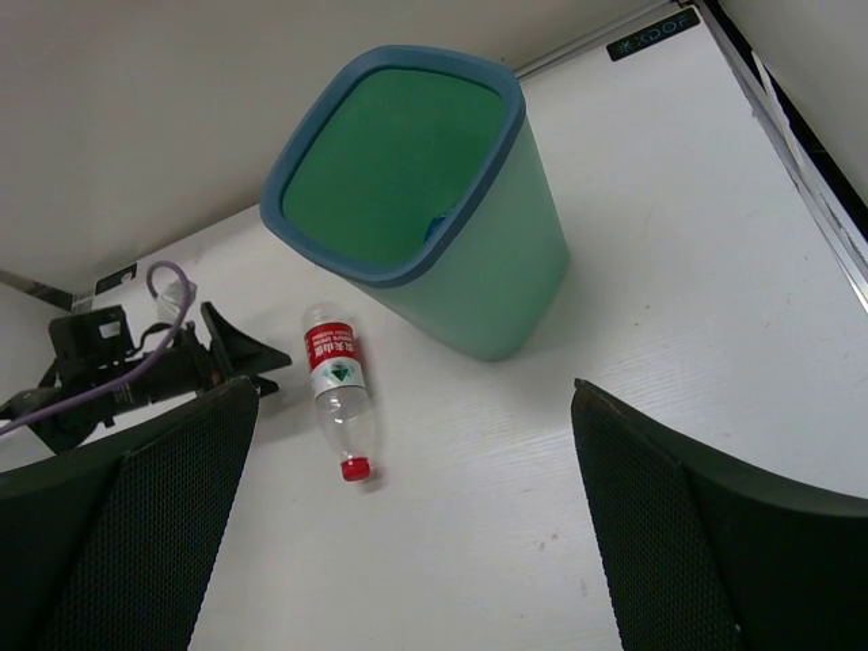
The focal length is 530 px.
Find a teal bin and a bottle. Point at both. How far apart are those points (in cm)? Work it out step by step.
Teal bin: pixel (404, 186), depth: about 58.9 cm
Bottle: pixel (330, 339), depth: about 65.5 cm
Difference in the image plane: about 19.6 cm
Depth difference = 65.5 - 58.9 = 6.6 cm
Straight-line distance = sqrt(difference in the image plane^2 + depth difference^2) = sqrt(19.6^2 + 6.6^2) = 20.7 cm
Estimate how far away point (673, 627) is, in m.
0.09
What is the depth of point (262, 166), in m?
0.84
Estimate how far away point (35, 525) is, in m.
0.07
